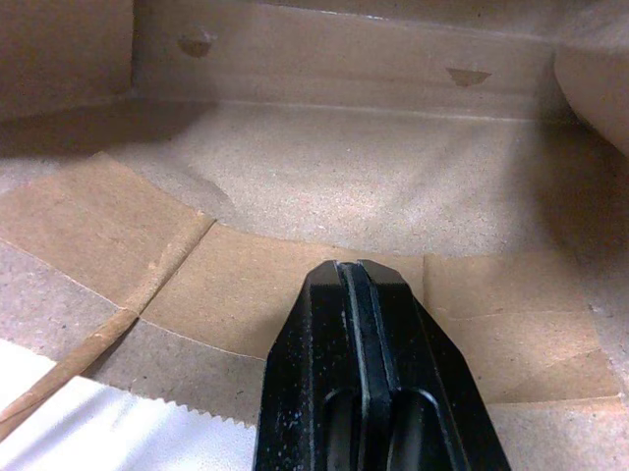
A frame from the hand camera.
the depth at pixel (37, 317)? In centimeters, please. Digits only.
8.5
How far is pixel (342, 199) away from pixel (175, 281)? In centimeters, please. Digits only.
5.9
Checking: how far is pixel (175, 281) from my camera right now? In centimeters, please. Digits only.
10.0
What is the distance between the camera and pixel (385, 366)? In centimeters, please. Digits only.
6.0
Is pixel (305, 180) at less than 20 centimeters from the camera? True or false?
True.
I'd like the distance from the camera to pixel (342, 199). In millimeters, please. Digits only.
129
